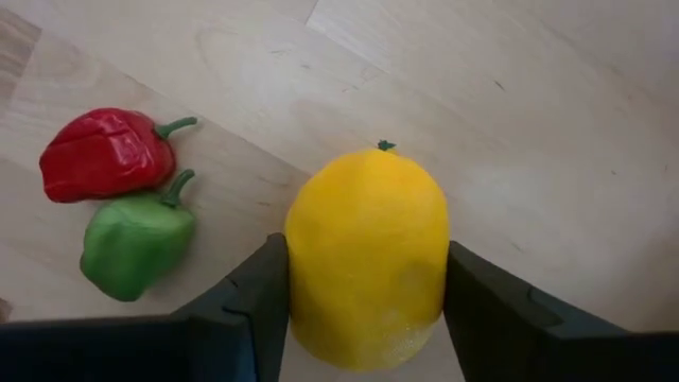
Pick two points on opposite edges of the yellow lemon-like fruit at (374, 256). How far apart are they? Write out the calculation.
Real span ≈ 4.3 cm
Edges: (288, 262), (448, 251)
Apparent span = sqrt((448 - 288)^2 + (262 - 251)^2) = 160 px
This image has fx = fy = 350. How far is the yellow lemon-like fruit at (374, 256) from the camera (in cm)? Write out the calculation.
Depth = focal length * real span / apparent span = 350 * 4.3 / 160 = 9.4 cm
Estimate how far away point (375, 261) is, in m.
0.09
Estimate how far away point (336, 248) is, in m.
0.09
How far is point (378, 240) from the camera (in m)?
0.09
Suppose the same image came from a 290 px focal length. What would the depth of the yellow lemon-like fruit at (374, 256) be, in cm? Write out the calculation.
Depth = focal length * real span / apparent span = 290 * 4.3 / 160 = 7.8 cm
